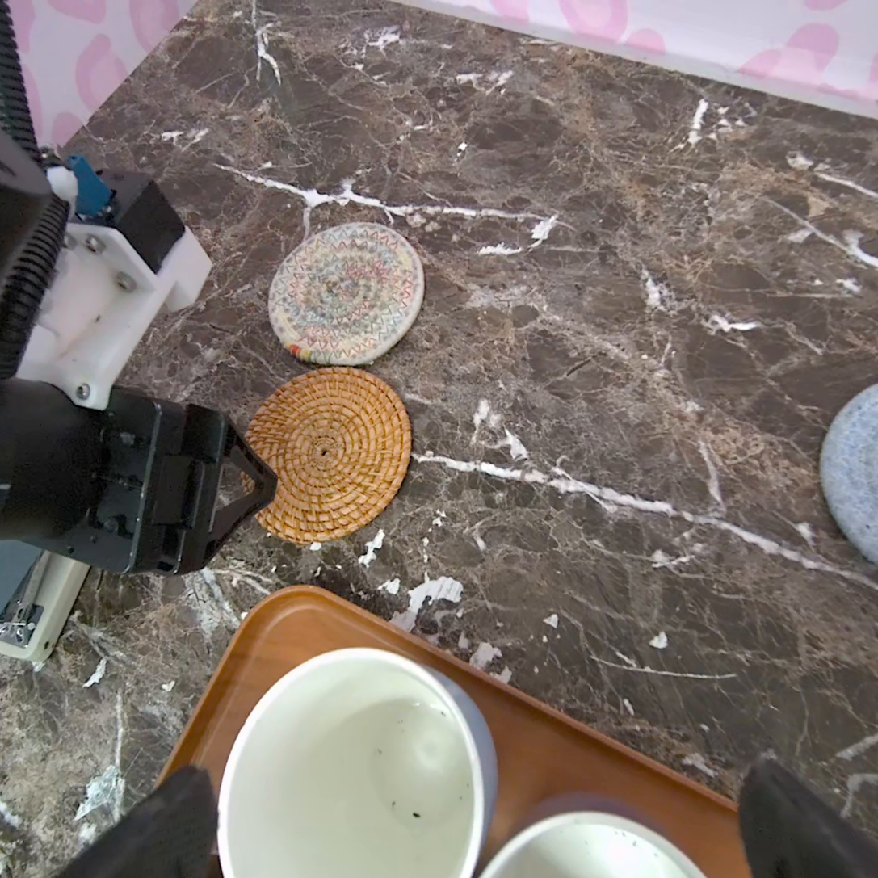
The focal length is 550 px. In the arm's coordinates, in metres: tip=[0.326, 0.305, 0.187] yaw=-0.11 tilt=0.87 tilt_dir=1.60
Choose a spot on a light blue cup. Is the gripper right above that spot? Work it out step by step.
Light blue cup: at (303, 833)
Spot straight below the gripper: (529, 748)
Error right in the image ≈ -0.078 m
Error up in the image ≈ -0.024 m
Image right, in the arm's axes = (cos(yaw), sin(yaw)) = (cos(-0.11), sin(-0.11)) = (0.994, -0.110)
Image up, in the arm's axes = (-sin(yaw), cos(yaw)) = (0.110, 0.994)
Move = error right · image right + error up · image up = -0.078 · (0.994, -0.110) + (-0.024) · (0.110, 0.994) = (-0.080, -0.015) m
Target = tip + move = (0.326, 0.305) + (-0.080, -0.015) = (0.246, 0.290) m
Distance to move = √((-0.080)² + (-0.015)²) = 0.081 m
Lined up (within 0.02 m)? 0.081 ≥ 0.02, so no
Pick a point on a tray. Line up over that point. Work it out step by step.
Tray: at (561, 762)
Spot straight below the gripper: (529, 748)
Error right in the image ≈ 0.015 m
Error up in the image ≈ -0.005 m
Image right, in the arm's axes = (cos(yaw), sin(yaw)) = (cos(-0.11), sin(-0.11)) = (0.994, -0.110)
Image up, in the arm's axes = (-sin(yaw), cos(yaw)) = (0.110, 0.994)
Move = error right · image right + error up · image up = 0.015 · (0.994, -0.110) + (-0.005) · (0.110, 0.994) = (0.014, -0.007) m
Target = tip + move = (0.326, 0.305) + (0.014, -0.007) = (0.340, 0.298) m
Distance to move = √(0.014² + (-0.007)²) = 0.016 m
Already lined up (within 0.02 m)? 0.016 < 0.02, so yes
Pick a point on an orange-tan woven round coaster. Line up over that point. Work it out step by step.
Orange-tan woven round coaster: at (329, 432)
Spot straight below the gripper: (529, 748)
Error right in the image ≈ -0.112 m
Error up in the image ≈ 0.163 m
Image right, in the arm's axes = (cos(yaw), sin(yaw)) = (cos(-0.11), sin(-0.11)) = (0.994, -0.110)
Image up, in the arm's axes = (-sin(yaw), cos(yaw)) = (0.110, 0.994)
Move = error right · image right + error up · image up = -0.112 · (0.994, -0.110) + 0.163 · (0.110, 0.994) = (-0.093, 0.174) m
Target = tip + move = (0.326, 0.305) + (-0.093, 0.174) = (0.233, 0.479) m
Distance to move = √((-0.093)² + 0.174²) = 0.197 m
Already lined up (within 0.02 m)? 0.197 ≥ 0.02, so no
